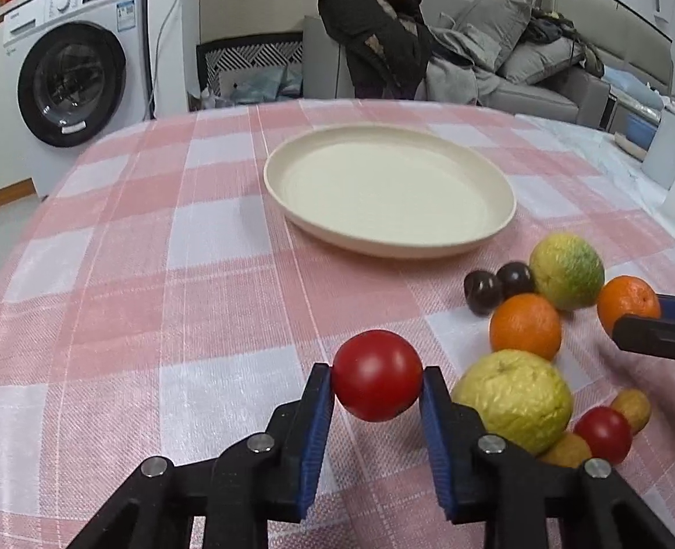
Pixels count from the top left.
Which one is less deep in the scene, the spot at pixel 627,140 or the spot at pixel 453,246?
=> The spot at pixel 453,246
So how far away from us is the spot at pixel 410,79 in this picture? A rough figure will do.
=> About 43 in
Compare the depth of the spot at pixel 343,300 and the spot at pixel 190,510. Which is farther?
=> The spot at pixel 343,300
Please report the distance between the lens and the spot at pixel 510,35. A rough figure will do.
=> About 58 in
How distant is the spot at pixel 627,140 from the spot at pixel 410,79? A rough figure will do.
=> About 33 in
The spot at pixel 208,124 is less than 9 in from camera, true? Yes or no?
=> No
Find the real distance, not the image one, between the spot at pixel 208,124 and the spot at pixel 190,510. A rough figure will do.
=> About 20 in
